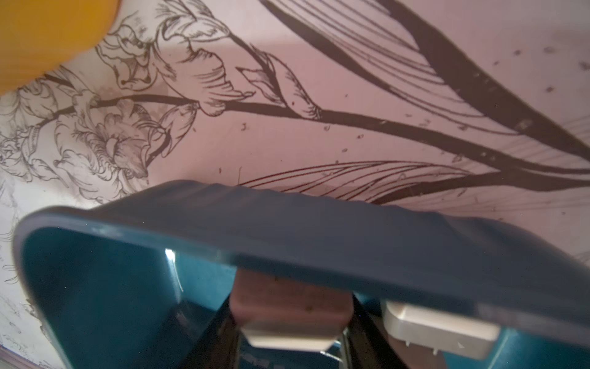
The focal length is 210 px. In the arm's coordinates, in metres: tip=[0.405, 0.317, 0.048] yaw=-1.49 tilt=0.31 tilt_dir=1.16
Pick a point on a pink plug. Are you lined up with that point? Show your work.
Pink plug: at (290, 307)
Going straight down, the gripper lands at: (292, 299)
Gap right in the picture ≈ 0.006 m
Gap up in the picture ≈ 0.023 m (measured in the arm's xy plane; from this camera angle, the point appears below the landing spot)
Picture right, in the arm's axes = (cos(yaw), sin(yaw)) = (cos(-1.49), sin(-1.49)) = (0.081, -0.997)
Picture up, in the arm's axes = (-sin(yaw), cos(yaw)) = (0.997, 0.081)
Move = gap right × picture right + gap up × picture up = 0.006 × (0.081, -0.997) + 0.023 × (0.997, 0.081) = (0.023, -0.004) m
Target = tip + move = (0.405, 0.317) + (0.023, -0.004) = (0.428, 0.313) m
Distance to move = √(0.023² + (-0.004)²) = 0.023 m
Lined up (within 0.02 m)? 0.023 ≥ 0.02, so no
